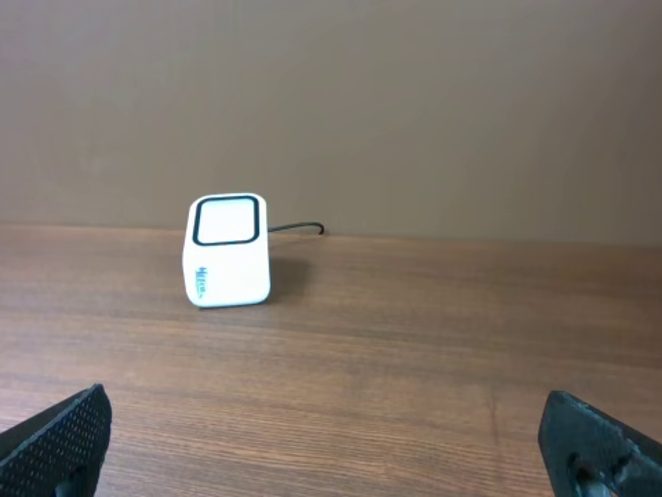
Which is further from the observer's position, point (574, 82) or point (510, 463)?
point (574, 82)

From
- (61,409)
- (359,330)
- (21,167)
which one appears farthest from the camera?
(21,167)

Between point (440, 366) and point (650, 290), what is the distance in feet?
0.92

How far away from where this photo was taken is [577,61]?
0.50 m

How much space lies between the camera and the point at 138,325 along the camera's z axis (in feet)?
1.50

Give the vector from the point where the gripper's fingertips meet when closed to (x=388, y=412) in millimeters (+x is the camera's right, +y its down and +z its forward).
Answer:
(45, 90, 246)

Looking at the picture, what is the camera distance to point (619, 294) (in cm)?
48.4

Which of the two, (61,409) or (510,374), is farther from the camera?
(510,374)

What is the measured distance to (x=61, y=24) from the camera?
1.884ft

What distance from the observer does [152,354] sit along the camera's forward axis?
1.355ft

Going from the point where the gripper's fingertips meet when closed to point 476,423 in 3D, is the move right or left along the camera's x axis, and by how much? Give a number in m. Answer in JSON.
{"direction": "right", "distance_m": 0.109}

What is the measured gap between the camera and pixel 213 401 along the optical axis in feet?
1.17

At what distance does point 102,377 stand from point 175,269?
0.643ft

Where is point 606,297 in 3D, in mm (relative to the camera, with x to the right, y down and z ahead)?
(295, 52, 479)

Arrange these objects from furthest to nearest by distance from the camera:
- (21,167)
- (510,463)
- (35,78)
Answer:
1. (21,167)
2. (35,78)
3. (510,463)

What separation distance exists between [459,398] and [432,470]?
7.3cm

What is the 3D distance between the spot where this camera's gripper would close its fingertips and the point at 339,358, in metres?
0.31

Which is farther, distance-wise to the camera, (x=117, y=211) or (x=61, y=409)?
(x=117, y=211)

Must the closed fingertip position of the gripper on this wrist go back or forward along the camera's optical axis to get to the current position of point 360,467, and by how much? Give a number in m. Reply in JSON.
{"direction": "forward", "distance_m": 0.204}

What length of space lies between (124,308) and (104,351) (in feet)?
0.24

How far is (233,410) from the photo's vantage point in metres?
0.35

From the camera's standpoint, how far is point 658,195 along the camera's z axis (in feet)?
1.82

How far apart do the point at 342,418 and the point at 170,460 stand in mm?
125

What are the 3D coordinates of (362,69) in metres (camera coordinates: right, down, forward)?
(0.038, -0.217, 0.543)

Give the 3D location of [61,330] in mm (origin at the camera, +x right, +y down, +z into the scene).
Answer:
(-275, 84, 450)

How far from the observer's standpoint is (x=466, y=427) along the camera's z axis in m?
0.33

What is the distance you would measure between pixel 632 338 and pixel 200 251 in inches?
16.82
